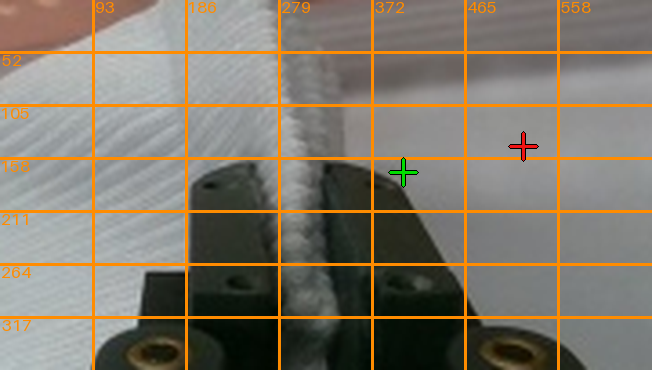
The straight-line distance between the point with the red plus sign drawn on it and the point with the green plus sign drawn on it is 2.3 cm.
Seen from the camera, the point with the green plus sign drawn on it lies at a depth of 16.4 cm.
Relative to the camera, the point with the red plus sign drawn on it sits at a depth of 15.9 cm.
